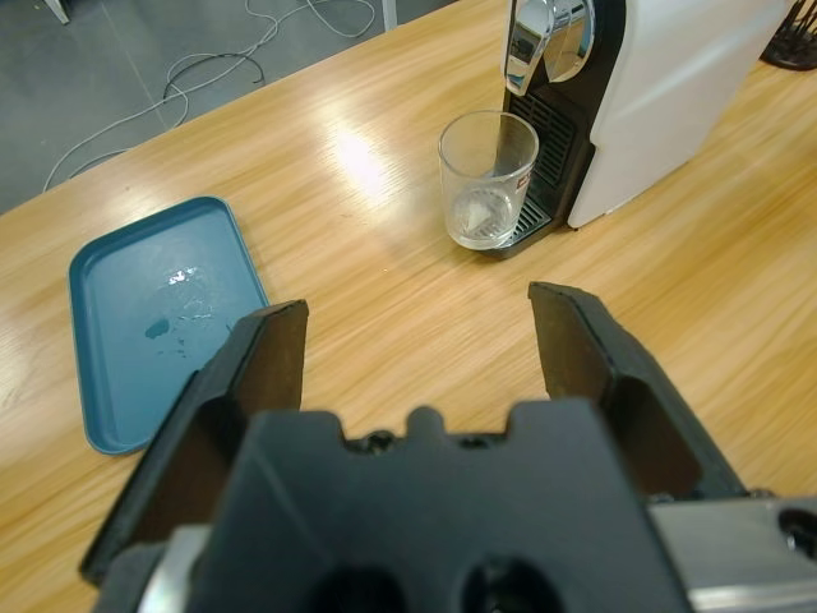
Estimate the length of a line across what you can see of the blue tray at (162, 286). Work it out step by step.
True span ~ 17.0 cm
Edge pixels: (77, 359), (259, 285)
Apparent span = sqrt((259 - 77)**2 + (359 - 285)**2) = 196 px
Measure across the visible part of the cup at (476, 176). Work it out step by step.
True span ~ 6.4 cm
Edge pixels: (441, 167), (525, 190)
Apparent span = sqrt((525 - 441)**2 + (190 - 167)**2) = 87 px
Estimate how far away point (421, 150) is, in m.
0.431
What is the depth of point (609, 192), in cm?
33.9
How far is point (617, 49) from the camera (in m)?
0.215
